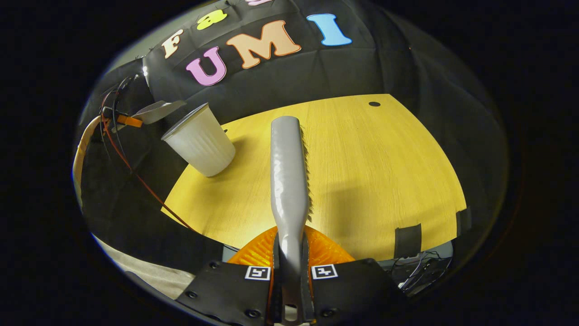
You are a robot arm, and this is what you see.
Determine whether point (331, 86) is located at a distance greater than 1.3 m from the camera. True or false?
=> false
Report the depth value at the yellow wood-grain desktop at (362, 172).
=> 0.304 m
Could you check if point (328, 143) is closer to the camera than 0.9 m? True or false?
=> true
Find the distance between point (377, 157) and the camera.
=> 0.313 m
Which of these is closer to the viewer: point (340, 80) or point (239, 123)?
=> point (340, 80)
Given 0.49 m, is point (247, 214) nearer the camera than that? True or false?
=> true
